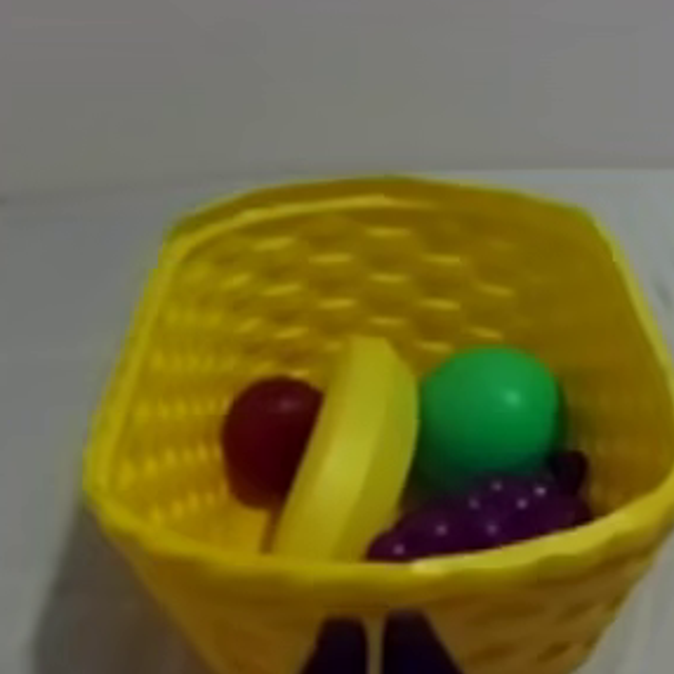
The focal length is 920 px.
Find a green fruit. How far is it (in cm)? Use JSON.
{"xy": [486, 415], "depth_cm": 34.2}
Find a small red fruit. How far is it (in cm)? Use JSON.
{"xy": [267, 432], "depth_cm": 36.9}
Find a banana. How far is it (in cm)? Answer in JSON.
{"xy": [349, 453], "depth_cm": 32.0}
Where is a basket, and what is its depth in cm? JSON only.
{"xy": [267, 602], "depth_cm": 23.2}
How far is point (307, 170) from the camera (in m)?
0.671
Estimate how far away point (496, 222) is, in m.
0.389
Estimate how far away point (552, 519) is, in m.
0.296
